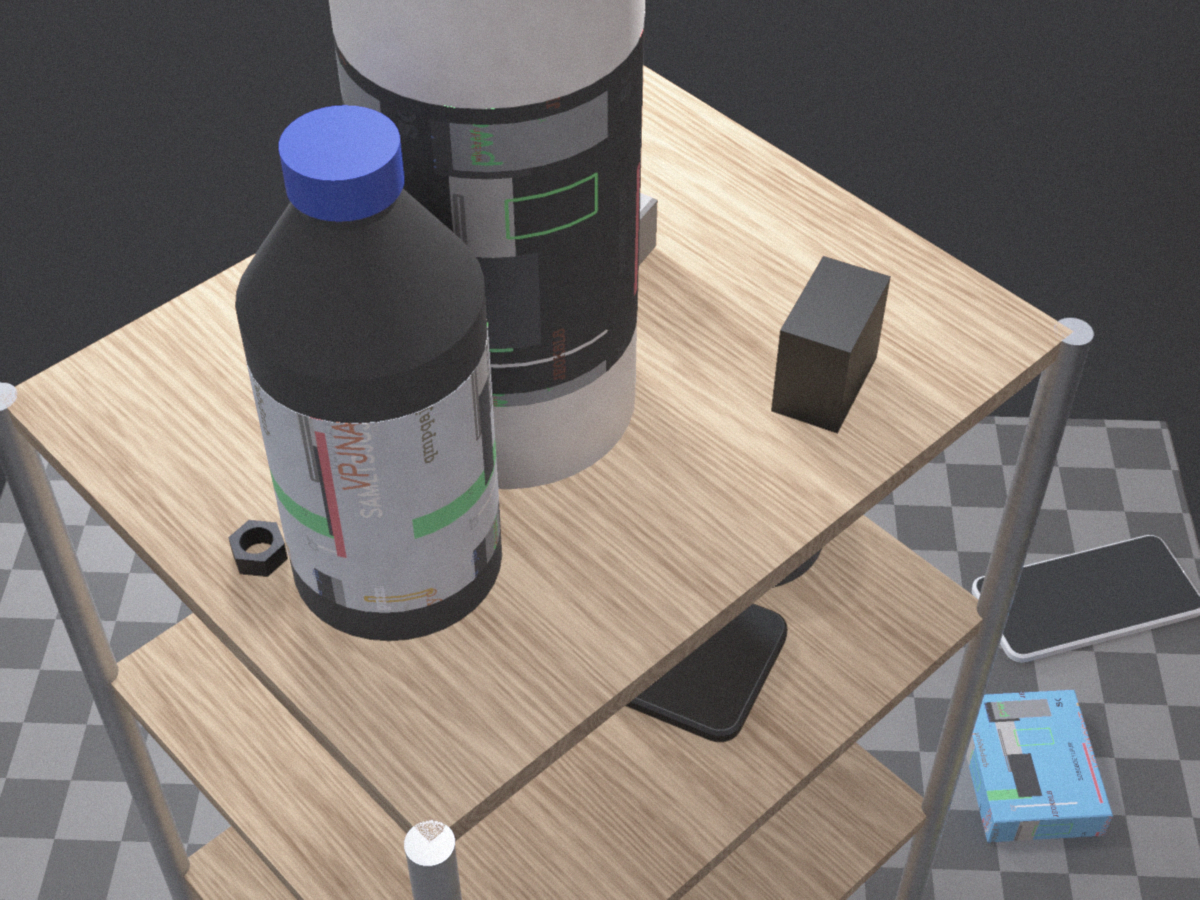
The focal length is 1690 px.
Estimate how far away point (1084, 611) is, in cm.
116.2
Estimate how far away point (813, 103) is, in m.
2.853
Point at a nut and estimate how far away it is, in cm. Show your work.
Location: (255, 537)
Edges: (249, 520), (267, 576)
Size in the image = sqrt((267 - 249)^2 + (576 - 520)^2) = 59 px
Real size ≈ 2.0 cm
Depth = focal length * real size / size in the image = 1690 * 2.0 / 59 = 57.3 cm
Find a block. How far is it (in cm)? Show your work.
Location: (829, 343)
Edges: (802, 421), (854, 265)
Size in the image = sqrt((854 - 802)^2 + (421 - 265)^2) = 164 px
Real size ≈ 5.6 cm
Depth = focal length * real size / size in the image = 1690 * 5.6 / 164 = 57.7 cm
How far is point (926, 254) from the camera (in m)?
0.643
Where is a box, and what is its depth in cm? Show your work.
Location: (1036, 769)
Edges: (1033, 692), (1042, 838)
Size in the image = sqrt((1042 - 1033)^2 + (838 - 692)^2) = 146 px
Real size ≈ 9.6 cm
Depth = focal length * real size / size in the image = 1690 * 9.6 / 146 = 111.1 cm
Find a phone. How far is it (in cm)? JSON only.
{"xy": [1095, 598], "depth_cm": 116.9}
